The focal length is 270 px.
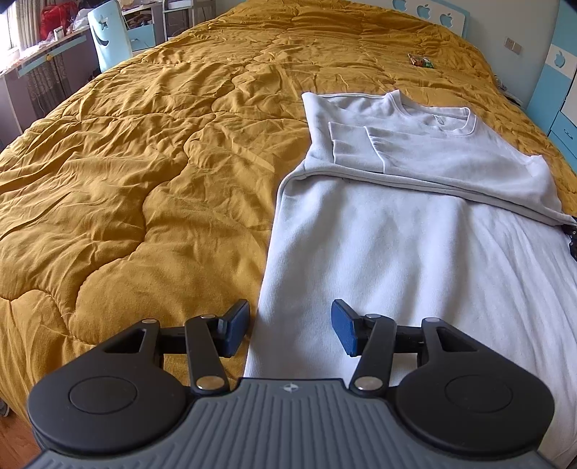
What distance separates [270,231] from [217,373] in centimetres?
16.0

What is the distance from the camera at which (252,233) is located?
0.211 metres

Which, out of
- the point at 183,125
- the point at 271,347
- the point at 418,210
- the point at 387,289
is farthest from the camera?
the point at 183,125

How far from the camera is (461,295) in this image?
160mm

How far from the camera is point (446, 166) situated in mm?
299

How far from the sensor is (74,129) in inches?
12.36

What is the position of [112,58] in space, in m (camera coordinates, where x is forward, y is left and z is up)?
(0.789, 0.787, 0.809)

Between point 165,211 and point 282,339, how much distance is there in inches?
5.75

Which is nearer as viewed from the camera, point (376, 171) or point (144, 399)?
point (144, 399)

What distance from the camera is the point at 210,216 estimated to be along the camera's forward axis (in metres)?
0.212

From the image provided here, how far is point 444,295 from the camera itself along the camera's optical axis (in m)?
0.156

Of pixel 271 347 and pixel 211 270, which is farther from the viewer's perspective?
pixel 211 270

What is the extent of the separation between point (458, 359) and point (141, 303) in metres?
0.157

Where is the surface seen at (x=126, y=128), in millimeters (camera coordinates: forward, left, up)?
(312, 236, 163)

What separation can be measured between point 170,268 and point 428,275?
0.179 metres

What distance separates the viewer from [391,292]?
160 millimetres

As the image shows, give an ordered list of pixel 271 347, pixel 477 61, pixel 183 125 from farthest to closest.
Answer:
pixel 477 61
pixel 183 125
pixel 271 347

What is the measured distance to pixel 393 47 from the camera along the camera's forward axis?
994mm

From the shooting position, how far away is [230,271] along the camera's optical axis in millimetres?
186

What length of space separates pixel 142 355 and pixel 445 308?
0.166 meters

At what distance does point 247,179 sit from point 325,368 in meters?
0.193

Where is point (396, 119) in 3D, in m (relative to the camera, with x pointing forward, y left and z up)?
(0.383, -0.173, 0.198)

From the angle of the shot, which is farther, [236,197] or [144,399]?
[236,197]
